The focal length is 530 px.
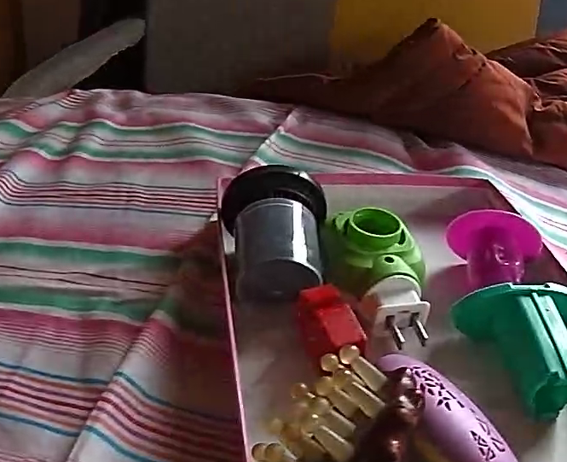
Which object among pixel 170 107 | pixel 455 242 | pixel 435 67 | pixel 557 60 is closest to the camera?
pixel 455 242

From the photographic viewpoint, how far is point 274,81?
0.55 m

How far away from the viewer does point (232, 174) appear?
1.268ft

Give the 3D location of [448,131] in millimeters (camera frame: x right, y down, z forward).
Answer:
(151, -99, 469)

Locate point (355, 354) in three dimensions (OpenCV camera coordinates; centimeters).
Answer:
(2.4, 4.1, 17.2)

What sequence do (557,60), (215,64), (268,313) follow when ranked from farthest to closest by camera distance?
(215,64), (557,60), (268,313)

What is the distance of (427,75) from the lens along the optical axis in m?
0.45

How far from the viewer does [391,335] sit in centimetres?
23.9

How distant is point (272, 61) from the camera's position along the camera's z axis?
1.01m

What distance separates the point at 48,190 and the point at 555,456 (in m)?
0.38

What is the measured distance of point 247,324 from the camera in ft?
0.84

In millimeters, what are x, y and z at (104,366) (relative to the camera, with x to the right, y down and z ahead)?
(-86, 62, 234)

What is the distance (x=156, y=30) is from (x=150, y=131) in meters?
0.67

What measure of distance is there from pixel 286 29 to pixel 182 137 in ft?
2.08

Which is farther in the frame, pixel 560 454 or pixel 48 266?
pixel 48 266

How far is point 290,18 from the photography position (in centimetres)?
97.2

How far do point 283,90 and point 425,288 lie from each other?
1.037 ft

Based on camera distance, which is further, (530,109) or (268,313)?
(530,109)

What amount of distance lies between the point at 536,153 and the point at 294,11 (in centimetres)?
65.5

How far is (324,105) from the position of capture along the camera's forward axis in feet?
1.67

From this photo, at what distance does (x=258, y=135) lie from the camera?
17.87 inches

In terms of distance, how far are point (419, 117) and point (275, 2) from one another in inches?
24.25

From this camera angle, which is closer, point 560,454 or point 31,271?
point 560,454
